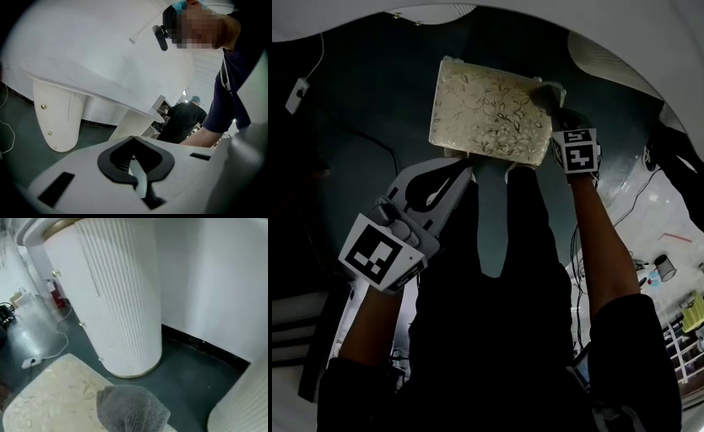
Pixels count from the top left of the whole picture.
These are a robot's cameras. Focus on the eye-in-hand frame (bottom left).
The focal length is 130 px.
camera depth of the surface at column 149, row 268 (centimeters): 45.8
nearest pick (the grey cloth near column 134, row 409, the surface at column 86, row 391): grey cloth near column 134, row 409
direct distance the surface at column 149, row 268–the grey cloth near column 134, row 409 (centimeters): 45.2
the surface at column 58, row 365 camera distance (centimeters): 26.3
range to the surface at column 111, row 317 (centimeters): 47.9
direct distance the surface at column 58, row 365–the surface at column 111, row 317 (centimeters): 26.0
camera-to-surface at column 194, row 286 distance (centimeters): 65.6
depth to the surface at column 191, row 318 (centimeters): 74.6
